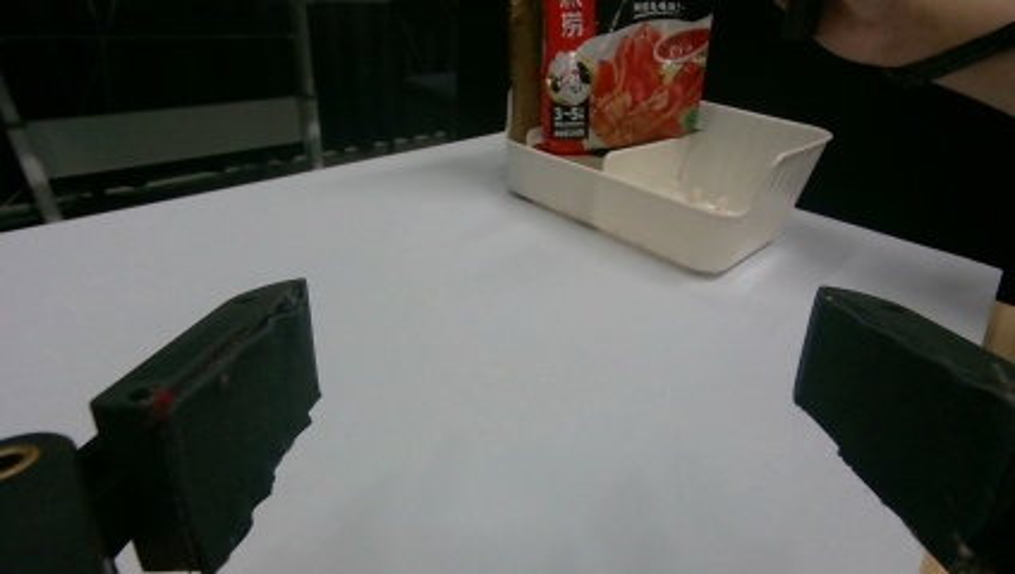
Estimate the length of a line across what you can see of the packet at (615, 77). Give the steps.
Physical size ≈ 13.3 cm
Endpoints: (544, 77), (702, 77)
Size in the image = 702 - 544 = 158 px
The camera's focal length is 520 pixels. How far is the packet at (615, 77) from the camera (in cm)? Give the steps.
Distance = focal length * physical size / size in the image = 520 * 13.3 / 158 = 43.8 cm
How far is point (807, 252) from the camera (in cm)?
42.6
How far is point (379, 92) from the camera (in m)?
2.380
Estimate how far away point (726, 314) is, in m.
0.335
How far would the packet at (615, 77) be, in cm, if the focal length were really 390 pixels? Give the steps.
Distance = focal length * physical size / size in the image = 390 * 13.3 / 158 = 32.8 cm
